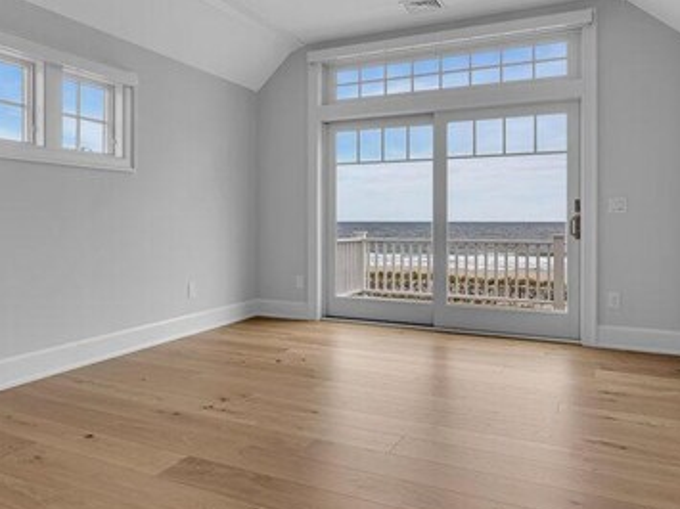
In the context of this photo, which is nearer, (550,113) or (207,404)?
(207,404)

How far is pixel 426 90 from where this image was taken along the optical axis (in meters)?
4.96

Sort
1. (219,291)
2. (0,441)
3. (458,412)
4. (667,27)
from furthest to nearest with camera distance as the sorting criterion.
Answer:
(219,291)
(667,27)
(458,412)
(0,441)

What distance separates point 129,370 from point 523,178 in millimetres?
3401

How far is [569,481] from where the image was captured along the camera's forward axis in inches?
87.0

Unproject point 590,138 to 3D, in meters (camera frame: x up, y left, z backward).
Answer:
(0.90, -1.89, -4.40)

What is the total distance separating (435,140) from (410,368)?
215 centimetres

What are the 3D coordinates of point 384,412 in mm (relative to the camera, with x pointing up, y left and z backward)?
(-791, -209, -2905)

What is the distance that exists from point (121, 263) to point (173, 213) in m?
0.68

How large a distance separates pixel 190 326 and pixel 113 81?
82.7 inches

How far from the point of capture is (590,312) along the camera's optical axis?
4.49m

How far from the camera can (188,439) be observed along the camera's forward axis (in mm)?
2496

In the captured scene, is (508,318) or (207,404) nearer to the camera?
(207,404)

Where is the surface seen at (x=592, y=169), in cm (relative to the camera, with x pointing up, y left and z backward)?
(66, -190, -441)

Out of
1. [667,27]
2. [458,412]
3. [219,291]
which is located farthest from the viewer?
[219,291]

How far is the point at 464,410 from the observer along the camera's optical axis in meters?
2.96

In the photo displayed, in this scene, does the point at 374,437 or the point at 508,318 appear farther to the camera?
the point at 508,318

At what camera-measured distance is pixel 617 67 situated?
4.31m

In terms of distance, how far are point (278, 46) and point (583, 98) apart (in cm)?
265

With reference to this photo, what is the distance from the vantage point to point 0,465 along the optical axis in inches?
85.1

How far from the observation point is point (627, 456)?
2.46 metres

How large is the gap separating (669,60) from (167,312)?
423 cm

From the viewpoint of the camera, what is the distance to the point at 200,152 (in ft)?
15.6
